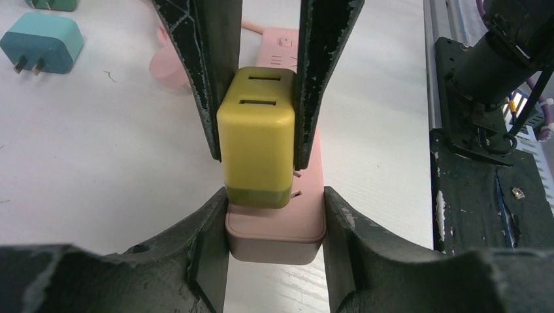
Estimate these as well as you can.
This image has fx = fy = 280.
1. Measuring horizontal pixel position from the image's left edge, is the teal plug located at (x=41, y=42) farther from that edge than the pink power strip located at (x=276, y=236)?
no
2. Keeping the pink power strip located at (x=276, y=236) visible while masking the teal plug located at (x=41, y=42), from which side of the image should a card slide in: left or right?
left
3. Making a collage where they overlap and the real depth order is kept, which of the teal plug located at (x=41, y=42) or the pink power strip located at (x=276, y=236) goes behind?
the teal plug
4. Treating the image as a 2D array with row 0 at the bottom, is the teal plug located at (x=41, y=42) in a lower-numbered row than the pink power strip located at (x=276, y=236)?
no
